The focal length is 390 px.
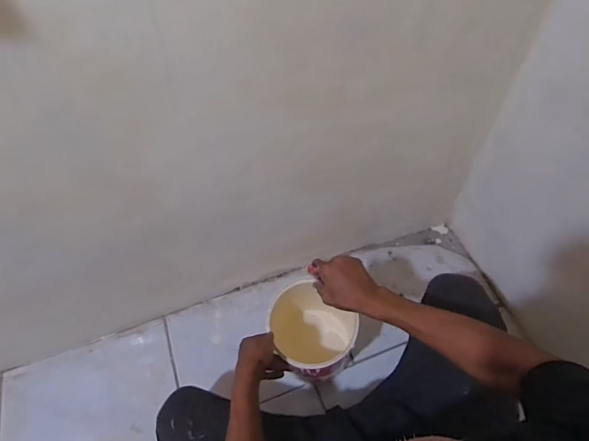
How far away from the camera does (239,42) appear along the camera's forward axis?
49.7cm

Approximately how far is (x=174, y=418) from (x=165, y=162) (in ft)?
1.386

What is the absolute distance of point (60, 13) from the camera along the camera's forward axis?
0.402 metres

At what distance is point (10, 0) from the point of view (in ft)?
1.245

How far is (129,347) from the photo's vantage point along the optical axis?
90.3 cm

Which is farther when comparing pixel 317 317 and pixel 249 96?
pixel 317 317

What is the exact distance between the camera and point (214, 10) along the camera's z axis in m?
0.458

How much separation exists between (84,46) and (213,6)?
0.151 meters

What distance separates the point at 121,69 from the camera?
47.3cm

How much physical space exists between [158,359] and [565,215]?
34.57 inches

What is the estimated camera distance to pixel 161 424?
66.8 centimetres

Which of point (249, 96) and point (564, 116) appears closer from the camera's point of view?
point (249, 96)

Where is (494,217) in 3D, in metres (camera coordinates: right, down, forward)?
(0.438, -0.006, 0.859)

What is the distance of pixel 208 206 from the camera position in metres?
0.717

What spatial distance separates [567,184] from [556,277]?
20.0 centimetres

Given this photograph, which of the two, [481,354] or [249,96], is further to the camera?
[249,96]

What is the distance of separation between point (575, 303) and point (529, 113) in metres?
0.369

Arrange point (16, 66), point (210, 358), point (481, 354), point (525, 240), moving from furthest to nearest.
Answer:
point (210, 358) > point (525, 240) > point (481, 354) > point (16, 66)

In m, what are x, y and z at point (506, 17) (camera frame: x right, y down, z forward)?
(0.311, -0.297, 0.574)

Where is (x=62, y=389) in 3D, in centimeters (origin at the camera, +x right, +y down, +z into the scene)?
(-51.0, 37.1, 86.0)

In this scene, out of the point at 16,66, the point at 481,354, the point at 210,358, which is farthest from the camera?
the point at 210,358

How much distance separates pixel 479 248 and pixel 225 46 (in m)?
0.752

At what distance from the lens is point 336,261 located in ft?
2.056
